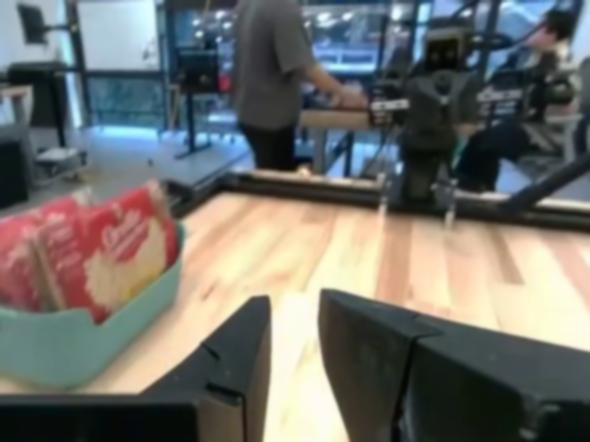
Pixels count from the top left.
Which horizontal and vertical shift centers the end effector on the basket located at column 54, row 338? Left: 15.2cm; down: 11.4cm
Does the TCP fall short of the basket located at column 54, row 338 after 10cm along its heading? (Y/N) Y
